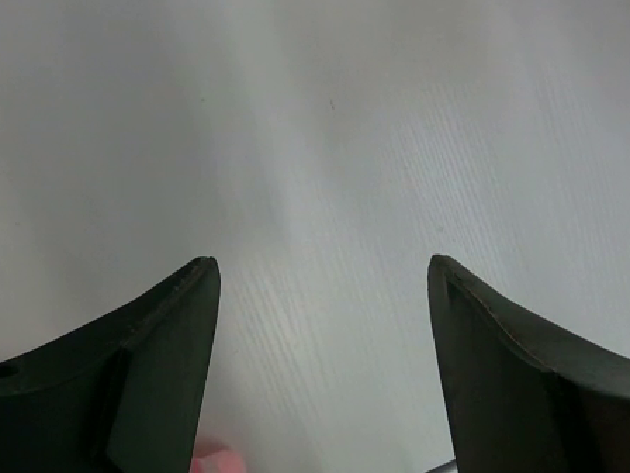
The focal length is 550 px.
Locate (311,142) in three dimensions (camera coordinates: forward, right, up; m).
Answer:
(0.366, -0.002, 0.063)

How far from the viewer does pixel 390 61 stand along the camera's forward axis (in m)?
0.369

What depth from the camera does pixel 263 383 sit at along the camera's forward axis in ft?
1.241

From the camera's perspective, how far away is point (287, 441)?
38.6 centimetres

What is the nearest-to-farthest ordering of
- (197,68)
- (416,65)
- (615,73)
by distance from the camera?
(197,68) < (416,65) < (615,73)

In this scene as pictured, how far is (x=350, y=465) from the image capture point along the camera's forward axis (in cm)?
39.6

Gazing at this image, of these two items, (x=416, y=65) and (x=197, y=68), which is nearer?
(x=197, y=68)

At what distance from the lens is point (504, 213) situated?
0.397 meters

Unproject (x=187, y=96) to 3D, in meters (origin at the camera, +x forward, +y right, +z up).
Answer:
(0.348, -0.082, 0.090)

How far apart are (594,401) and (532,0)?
39.6 centimetres

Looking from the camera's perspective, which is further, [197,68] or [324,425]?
[324,425]

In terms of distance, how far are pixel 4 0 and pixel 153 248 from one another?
0.574ft

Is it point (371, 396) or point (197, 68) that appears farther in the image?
point (371, 396)

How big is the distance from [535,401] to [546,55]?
37.7 cm

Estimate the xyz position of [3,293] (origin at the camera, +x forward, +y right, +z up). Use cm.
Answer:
(34.1, -19.2, -3.5)

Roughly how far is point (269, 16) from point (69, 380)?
32.4 centimetres

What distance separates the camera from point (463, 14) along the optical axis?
0.375 metres

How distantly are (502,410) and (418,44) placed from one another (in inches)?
12.88

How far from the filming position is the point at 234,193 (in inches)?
14.18

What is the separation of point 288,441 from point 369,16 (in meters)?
0.295

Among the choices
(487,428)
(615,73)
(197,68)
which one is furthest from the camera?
(615,73)

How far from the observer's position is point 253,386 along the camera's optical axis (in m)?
0.377

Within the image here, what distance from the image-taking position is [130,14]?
1.100 ft
